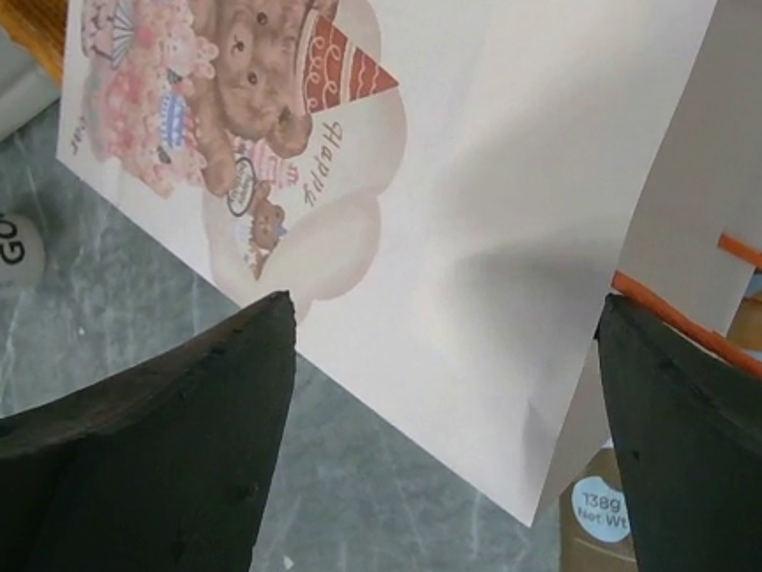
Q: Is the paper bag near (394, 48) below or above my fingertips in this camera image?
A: above
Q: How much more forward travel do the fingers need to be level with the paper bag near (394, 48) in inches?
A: 2.4 in
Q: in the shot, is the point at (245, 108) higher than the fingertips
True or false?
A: true
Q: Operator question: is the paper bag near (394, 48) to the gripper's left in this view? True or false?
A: true
